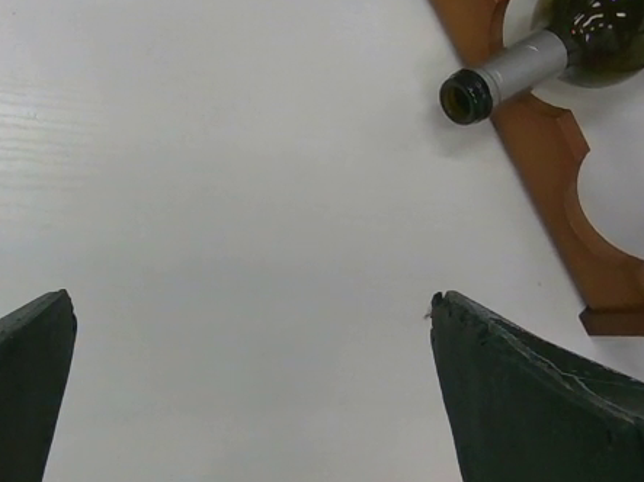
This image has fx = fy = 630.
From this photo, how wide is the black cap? The physical width of the black cap comes out to 2.6 centimetres.
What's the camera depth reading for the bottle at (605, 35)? The bottle at (605, 35) has a depth from the camera of 34.4 centimetres.
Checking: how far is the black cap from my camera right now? The picture puts the black cap at a depth of 32.7 centimetres.
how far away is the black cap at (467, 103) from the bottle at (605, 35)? Between the bottle at (605, 35) and the black cap at (467, 103), the distance is 9.4 centimetres.
